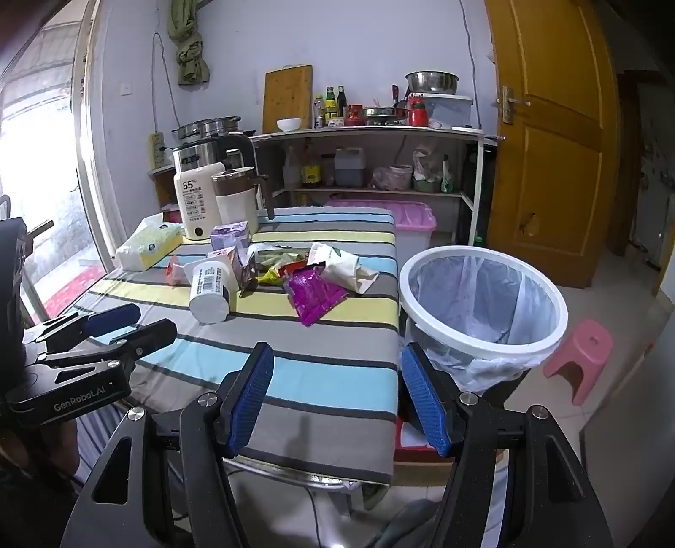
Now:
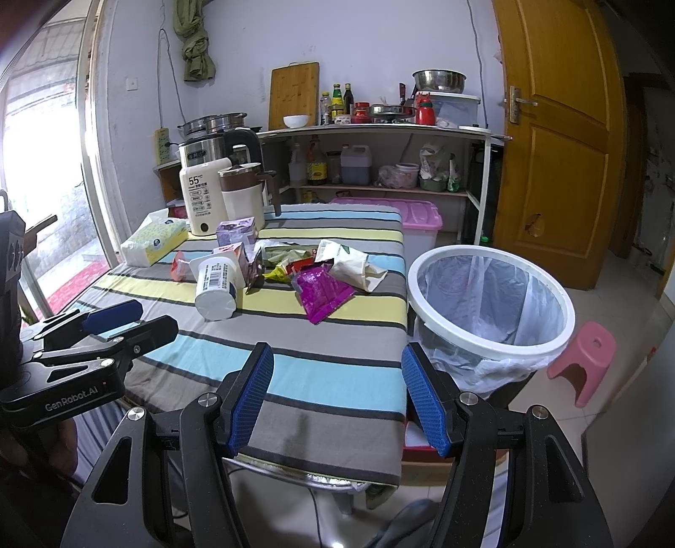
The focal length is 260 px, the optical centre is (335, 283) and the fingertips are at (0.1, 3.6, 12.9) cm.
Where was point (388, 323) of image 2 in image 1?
[379, 325]
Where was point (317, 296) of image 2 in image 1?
[309, 298]
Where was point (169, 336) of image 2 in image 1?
[168, 338]
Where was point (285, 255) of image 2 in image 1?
[278, 258]
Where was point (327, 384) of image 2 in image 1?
[320, 385]
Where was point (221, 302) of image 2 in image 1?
[215, 306]
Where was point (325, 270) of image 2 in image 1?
[317, 273]
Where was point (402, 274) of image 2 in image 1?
[393, 276]
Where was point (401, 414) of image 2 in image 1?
[393, 414]
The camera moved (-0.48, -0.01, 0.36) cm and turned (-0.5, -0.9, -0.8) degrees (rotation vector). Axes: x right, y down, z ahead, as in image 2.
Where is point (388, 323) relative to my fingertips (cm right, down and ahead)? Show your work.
In image 1: (379, 325)
Lens distortion: small
Without the rotation = (379, 325) rotated by (0.5, 0.9, 0.8) degrees = (383, 323)
Parallax in x = 383 - 388 = -5 px, too small to triangulate
Depth ≈ 26.2 cm
Right of the camera ≈ 5.5 cm
Down from the camera ≈ 4.2 cm
From the fingertips = (right, down, depth) - fingertips = (5.5, 4.2, 26.2) - (0.1, 3.6, 12.9) = (5.4, 0.6, 13.3) cm
Would the fingertips close on that exact spot? no
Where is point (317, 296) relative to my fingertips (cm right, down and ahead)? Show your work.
In image 1: (309, 298)
Lens distortion: small
Without the rotation = (309, 298) rotated by (0.5, 0.9, 0.8) degrees = (313, 295)
Parallax in x = 313 - 317 = -4 px, too small to triangulate
Depth ≈ 27.1 cm
Right of the camera = (x - centre x) × depth / focal length = (317 - 335) × 27.1 / 260 = -1.9 cm
Down from the camera = (y - centre y) × depth / focal length = (296 - 283) × 27.1 / 260 = 1.4 cm
From the fingertips = (right, down, depth) - fingertips = (-1.9, 1.4, 27.1) - (0.1, 3.6, 12.9) = (-2.0, -2.2, 14.2) cm
Would the fingertips close on that exact spot? no
